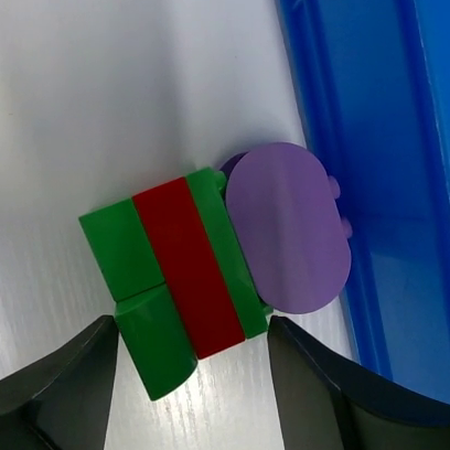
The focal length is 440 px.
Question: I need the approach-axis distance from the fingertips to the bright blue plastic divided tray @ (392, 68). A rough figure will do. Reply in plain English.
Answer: 33 mm.

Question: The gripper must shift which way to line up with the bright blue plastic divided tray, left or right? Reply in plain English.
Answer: I'd say right.

